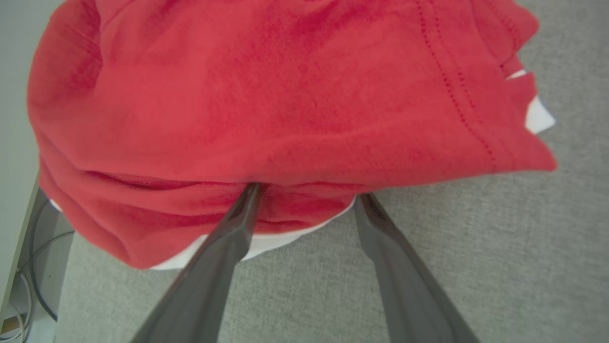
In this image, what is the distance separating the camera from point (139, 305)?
11.3cm

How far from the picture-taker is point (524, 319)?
7.2 centimetres

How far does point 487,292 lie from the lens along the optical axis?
76 millimetres

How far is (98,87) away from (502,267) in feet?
0.678

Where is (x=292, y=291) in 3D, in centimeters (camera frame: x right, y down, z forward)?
(-0.4, 4.9, 8.9)

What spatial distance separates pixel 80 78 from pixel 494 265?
8.61 inches

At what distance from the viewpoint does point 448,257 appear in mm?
79

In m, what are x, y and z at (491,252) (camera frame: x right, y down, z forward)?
(0.065, 0.030, 0.077)

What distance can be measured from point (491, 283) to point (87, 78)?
0.217m

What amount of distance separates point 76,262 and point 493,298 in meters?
0.204

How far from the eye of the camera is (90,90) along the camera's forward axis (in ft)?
0.419

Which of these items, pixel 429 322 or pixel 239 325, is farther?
pixel 239 325

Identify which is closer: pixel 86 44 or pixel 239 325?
pixel 239 325

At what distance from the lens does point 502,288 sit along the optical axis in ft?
0.245

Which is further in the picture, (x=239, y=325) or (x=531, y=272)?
(x=239, y=325)

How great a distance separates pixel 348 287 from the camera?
0.085m

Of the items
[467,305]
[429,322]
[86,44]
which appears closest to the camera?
[429,322]

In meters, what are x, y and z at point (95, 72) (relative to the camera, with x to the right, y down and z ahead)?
(-0.121, -0.055, 0.131)

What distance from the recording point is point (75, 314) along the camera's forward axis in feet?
0.419

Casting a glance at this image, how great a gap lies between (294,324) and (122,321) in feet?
0.320

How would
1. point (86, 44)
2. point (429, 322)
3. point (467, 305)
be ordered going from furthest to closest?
1. point (86, 44)
2. point (467, 305)
3. point (429, 322)

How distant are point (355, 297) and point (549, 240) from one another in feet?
0.225

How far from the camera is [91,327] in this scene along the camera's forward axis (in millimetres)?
124
